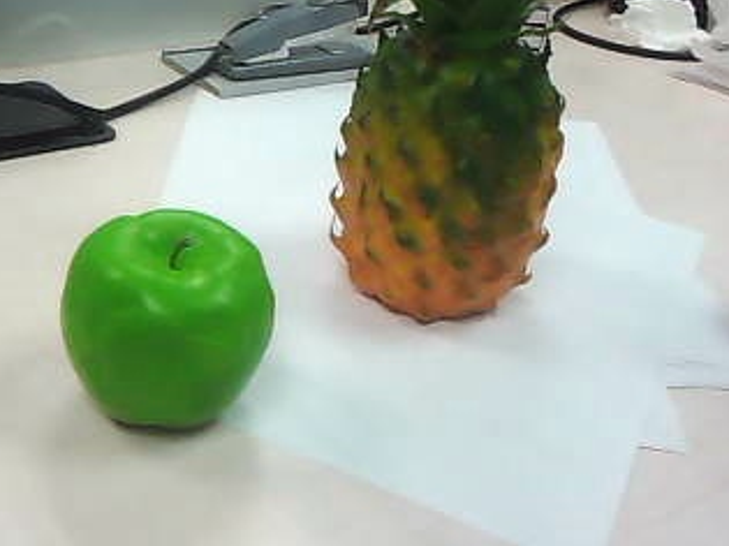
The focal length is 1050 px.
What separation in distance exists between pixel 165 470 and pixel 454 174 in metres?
0.171

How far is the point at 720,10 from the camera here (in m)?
0.966

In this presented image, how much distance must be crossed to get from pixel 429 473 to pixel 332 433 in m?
0.039

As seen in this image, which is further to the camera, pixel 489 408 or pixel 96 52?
pixel 96 52

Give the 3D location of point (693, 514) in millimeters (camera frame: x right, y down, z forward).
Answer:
(115, 85, 402)

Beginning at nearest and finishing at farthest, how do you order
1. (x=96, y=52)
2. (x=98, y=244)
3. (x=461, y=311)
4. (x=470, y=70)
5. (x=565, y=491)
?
(x=98, y=244) → (x=565, y=491) → (x=470, y=70) → (x=461, y=311) → (x=96, y=52)

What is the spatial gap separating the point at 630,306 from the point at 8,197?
1.052ft

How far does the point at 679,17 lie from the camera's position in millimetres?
961

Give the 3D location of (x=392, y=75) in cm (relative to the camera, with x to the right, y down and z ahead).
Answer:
(1.2, -8.4, 44.7)

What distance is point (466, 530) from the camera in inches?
14.72

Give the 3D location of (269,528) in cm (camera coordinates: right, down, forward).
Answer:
(-3.2, 8.5, 36.0)

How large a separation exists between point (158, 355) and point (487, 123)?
0.556ft

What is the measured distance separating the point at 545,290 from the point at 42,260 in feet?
0.802

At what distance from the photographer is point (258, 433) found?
40.2cm

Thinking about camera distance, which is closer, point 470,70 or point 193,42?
point 470,70

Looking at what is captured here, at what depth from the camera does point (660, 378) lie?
1.566 ft

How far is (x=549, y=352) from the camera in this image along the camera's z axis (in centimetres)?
48.2

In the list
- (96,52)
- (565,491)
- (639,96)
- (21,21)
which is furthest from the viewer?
(639,96)

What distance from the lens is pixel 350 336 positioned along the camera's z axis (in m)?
0.470

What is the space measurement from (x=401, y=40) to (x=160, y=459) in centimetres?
20.4

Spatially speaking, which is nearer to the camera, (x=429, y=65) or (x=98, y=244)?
(x=98, y=244)

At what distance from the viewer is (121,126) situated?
0.648m

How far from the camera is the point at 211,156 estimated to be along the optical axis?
2.047ft
